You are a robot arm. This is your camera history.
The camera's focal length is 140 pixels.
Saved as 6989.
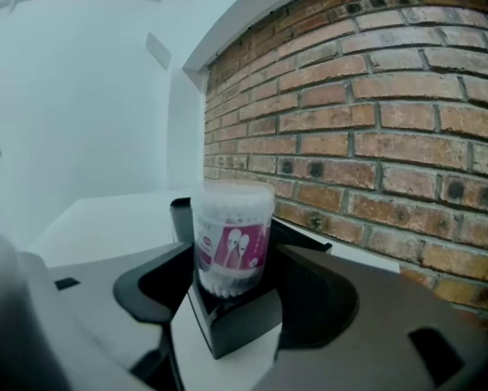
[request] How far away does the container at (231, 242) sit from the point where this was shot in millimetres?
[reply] About 75 millimeters
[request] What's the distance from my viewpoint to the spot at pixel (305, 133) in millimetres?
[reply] About 302 millimeters
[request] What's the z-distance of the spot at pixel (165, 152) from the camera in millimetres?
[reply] About 603 millimeters
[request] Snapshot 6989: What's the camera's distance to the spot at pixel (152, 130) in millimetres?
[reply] About 610 millimeters
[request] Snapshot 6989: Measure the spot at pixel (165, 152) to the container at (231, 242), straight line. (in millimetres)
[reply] About 692 millimeters
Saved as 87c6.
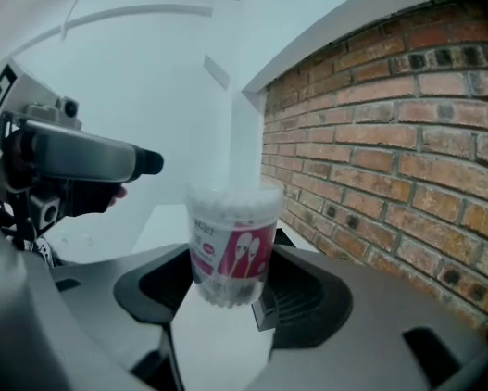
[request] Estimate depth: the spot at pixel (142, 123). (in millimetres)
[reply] About 638 millimeters
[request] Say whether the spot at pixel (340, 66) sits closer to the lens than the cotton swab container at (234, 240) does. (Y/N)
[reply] N
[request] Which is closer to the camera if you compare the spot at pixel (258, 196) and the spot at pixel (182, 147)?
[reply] The spot at pixel (258, 196)
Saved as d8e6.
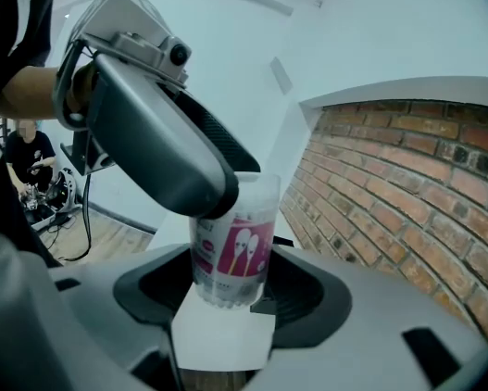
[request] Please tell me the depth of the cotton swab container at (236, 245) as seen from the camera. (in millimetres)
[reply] About 77 millimeters
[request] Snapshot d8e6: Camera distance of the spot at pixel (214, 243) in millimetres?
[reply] About 78 millimeters
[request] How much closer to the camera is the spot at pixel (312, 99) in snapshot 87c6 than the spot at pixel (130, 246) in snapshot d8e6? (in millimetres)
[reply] 542 millimeters
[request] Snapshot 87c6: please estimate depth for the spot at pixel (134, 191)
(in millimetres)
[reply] About 739 millimeters
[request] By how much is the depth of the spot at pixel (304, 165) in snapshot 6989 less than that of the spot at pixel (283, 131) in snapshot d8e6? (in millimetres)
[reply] 440 millimeters
